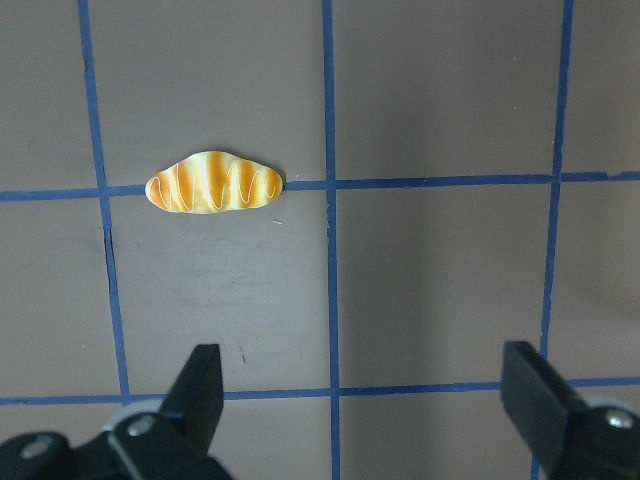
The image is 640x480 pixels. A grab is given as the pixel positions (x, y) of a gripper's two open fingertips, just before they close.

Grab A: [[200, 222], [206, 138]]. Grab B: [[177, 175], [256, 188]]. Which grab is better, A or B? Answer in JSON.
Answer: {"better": "A", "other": "too_narrow"}

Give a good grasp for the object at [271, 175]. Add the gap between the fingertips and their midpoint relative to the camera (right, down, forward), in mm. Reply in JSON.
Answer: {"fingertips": [[214, 141], [219, 220]], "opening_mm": 81, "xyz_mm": [-113, -58, 477]}

